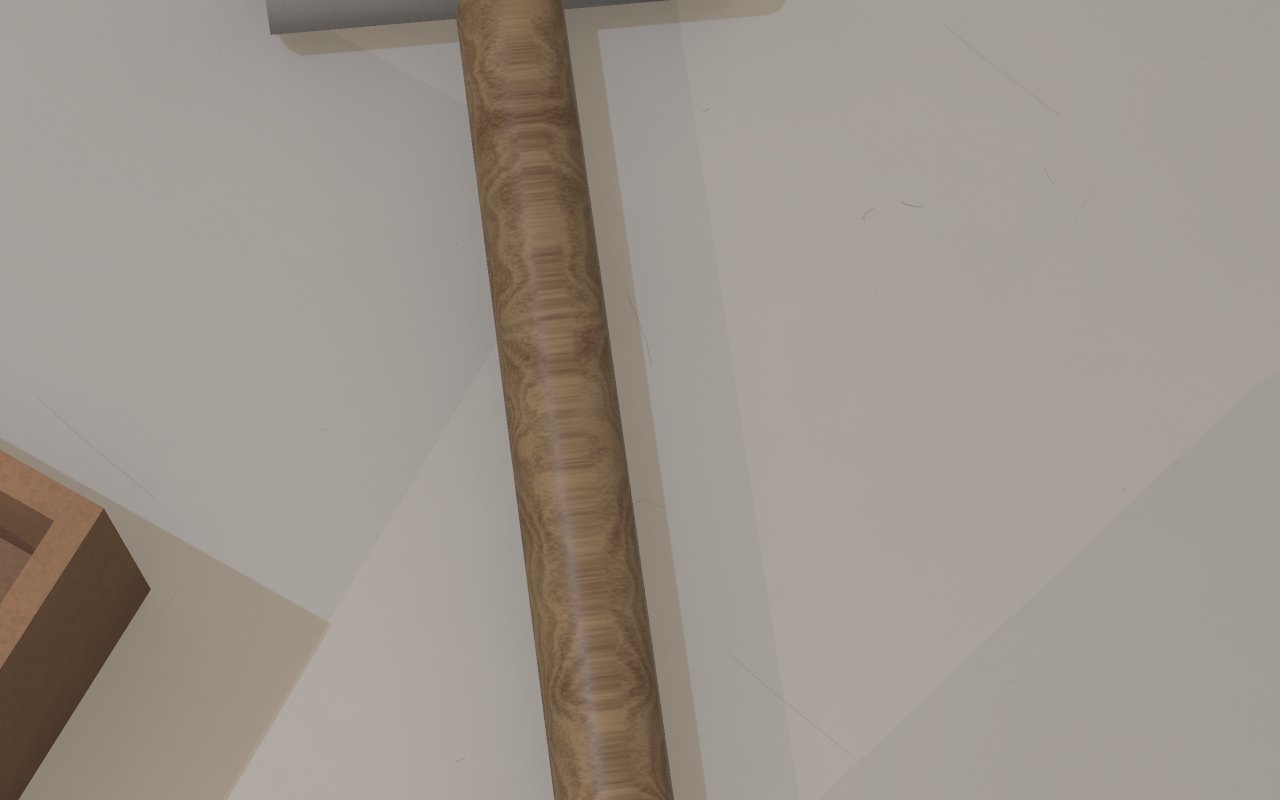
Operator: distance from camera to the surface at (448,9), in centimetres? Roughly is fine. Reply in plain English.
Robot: Looking through the camera, the surface at (448,9) is about 53 cm away.
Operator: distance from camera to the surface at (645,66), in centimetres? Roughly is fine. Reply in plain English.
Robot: Looking through the camera, the surface at (645,66) is about 54 cm away.
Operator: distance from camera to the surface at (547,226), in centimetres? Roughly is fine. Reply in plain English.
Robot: Looking through the camera, the surface at (547,226) is about 50 cm away.
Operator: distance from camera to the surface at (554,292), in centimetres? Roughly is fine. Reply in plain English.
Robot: Looking through the camera, the surface at (554,292) is about 50 cm away.
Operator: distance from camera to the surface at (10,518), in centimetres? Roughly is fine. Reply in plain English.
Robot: Looking through the camera, the surface at (10,518) is about 46 cm away.
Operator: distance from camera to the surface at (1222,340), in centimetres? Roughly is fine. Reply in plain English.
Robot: Looking through the camera, the surface at (1222,340) is about 54 cm away.
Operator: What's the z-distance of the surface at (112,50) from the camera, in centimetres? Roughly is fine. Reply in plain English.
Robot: The surface at (112,50) appears at a camera distance of 53 cm.
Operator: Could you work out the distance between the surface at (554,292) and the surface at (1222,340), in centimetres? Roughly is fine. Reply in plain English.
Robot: The surface at (1222,340) lies at a distance from the surface at (554,292) of about 16 cm.
